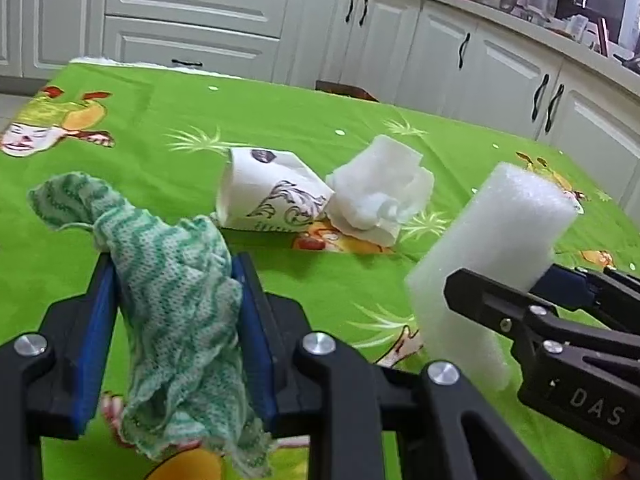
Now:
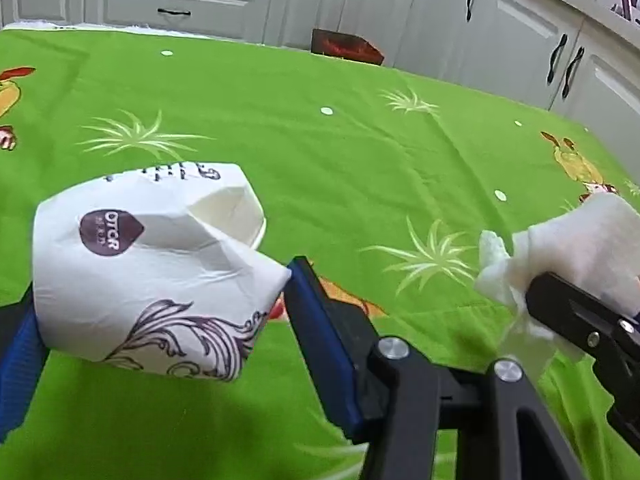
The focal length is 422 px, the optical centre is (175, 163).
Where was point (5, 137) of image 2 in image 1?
[103, 139]
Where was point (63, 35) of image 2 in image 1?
[127, 70]
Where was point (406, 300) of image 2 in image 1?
[407, 246]
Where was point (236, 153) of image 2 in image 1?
hidden
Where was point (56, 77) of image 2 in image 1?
[131, 100]
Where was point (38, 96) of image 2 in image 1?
[121, 112]
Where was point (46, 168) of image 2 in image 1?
[145, 159]
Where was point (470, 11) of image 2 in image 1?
[462, 60]
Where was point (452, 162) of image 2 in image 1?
[437, 169]
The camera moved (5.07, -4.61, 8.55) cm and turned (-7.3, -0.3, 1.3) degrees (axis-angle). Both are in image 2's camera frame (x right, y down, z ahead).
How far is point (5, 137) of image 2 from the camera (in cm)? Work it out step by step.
Match in image 1: (103, 139)
Lens distortion: too large to triangulate
Estimated depth ≈ 25.4 cm
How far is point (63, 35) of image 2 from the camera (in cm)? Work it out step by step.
Match in image 1: (127, 70)
Lens distortion: too large to triangulate
Estimated depth ≈ 39.2 cm
